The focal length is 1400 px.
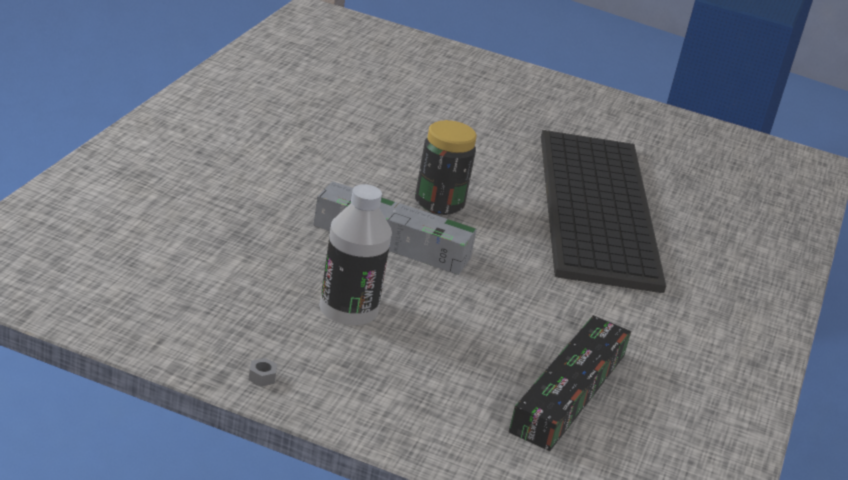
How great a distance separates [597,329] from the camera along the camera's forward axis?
1477 mm

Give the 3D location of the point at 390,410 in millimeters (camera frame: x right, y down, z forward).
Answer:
(-33, 166, 1361)

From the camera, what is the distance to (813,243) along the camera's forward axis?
5.868 feet

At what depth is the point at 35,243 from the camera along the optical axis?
1.510 m

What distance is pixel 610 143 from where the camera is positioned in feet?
6.249

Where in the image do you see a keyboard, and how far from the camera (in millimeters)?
(599, 213), 1731 millimeters

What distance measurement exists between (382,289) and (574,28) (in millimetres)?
3175

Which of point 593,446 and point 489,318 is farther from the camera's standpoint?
point 489,318

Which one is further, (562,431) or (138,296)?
(138,296)

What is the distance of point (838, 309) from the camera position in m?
3.318

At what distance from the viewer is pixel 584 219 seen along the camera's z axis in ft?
5.618

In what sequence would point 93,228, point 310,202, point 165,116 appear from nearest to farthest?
1. point 93,228
2. point 310,202
3. point 165,116

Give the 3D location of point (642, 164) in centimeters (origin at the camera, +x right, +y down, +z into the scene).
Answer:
(29.8, -10.3, 190.4)

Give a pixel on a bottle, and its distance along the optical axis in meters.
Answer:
[356, 260], 1.431 meters

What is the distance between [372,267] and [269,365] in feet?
0.502

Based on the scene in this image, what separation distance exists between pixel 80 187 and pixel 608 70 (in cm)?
290.9

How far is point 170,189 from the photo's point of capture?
1651mm

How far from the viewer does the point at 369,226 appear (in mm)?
1423

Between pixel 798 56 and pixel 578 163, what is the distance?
2905 millimetres
